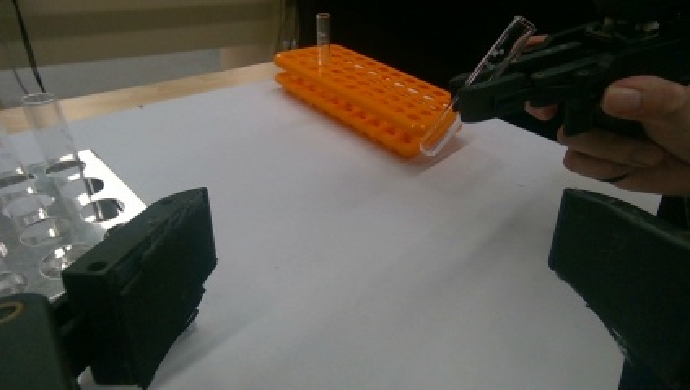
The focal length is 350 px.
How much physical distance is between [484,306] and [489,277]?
3.0 cm

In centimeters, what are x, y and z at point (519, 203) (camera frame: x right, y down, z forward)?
(18.1, 1.0, 36.0)

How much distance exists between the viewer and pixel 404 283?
0.257 meters

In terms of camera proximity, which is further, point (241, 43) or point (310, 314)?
point (241, 43)

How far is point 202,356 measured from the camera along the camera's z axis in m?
0.195

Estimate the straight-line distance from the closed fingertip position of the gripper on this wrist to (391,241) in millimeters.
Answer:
183

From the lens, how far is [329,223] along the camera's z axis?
0.297m

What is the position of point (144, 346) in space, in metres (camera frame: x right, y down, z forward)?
(-0.036, 0.028, 0.063)

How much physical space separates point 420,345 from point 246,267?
5.01 inches

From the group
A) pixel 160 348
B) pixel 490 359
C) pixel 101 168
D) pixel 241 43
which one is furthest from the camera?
pixel 241 43

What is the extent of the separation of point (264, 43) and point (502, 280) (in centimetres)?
181.3

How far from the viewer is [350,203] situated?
0.322 meters

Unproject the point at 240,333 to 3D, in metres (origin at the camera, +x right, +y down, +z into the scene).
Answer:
(-0.061, 0.083, 0.208)

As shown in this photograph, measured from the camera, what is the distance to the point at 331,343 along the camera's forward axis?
0.213 meters

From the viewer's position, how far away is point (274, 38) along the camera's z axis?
5.940 feet

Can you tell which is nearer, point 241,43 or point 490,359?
point 490,359

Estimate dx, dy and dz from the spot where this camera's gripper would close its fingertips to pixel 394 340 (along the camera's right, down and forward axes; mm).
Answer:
(21, 85, 107)

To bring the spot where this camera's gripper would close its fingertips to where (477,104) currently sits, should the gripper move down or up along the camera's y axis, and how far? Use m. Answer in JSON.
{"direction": "up", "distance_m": 0.062}

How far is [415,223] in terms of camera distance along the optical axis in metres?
0.313

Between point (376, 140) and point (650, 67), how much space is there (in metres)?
0.252

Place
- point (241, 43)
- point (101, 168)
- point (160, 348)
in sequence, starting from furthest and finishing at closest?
point (241, 43) > point (101, 168) > point (160, 348)

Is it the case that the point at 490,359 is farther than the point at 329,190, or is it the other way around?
the point at 329,190

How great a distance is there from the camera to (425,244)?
293 mm

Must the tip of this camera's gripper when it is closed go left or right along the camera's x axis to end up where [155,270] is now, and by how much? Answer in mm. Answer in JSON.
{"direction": "left", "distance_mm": 47}

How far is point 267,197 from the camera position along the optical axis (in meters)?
0.312

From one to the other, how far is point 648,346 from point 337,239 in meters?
0.223

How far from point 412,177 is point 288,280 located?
0.183m
